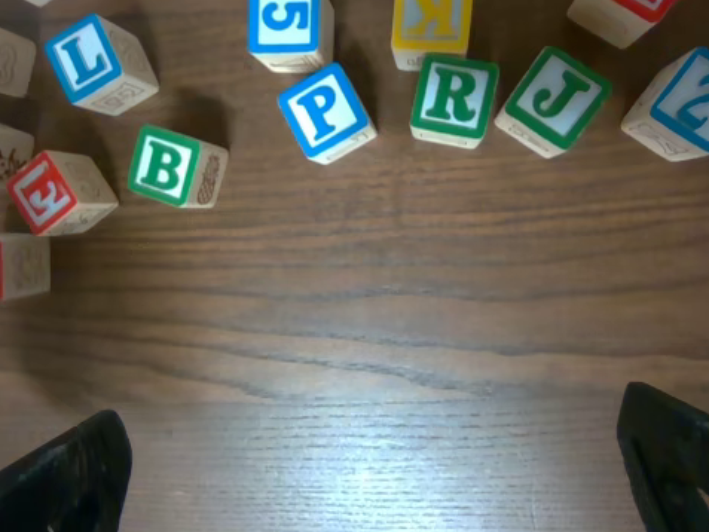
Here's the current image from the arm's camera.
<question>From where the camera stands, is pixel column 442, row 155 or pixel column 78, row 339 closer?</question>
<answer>pixel column 442, row 155</answer>
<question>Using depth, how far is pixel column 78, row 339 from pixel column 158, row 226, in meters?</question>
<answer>0.081</answer>
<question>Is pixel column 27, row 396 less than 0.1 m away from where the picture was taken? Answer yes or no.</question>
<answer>No</answer>
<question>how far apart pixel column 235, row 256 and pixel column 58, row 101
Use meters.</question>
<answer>0.124</answer>
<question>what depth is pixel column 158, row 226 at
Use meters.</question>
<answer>0.248</answer>
